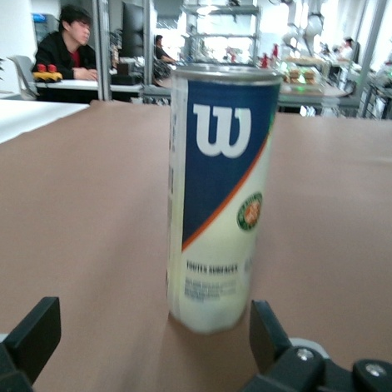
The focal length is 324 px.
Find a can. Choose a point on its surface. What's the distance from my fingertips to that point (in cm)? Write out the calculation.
Where the fingertips would meet: pixel (155, 317), depth ~ 16.4 cm
Can: pixel (218, 193), depth ~ 21.2 cm
Ahead = object depth - fingertip depth = 21.2 - 16.4 = 4.8 cm
Right of the fingertips ~ 3.8 cm
Down from the fingertips ~ -6.4 cm
Total distance = sqrt(ahead**2 + right**2 + down**2) = sqrt(4.8**2 + 3.8**2 + (-6.4)**2) = 8.9 cm
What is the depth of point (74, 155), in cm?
71.0
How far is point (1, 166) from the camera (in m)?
0.632
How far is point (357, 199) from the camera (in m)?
0.539
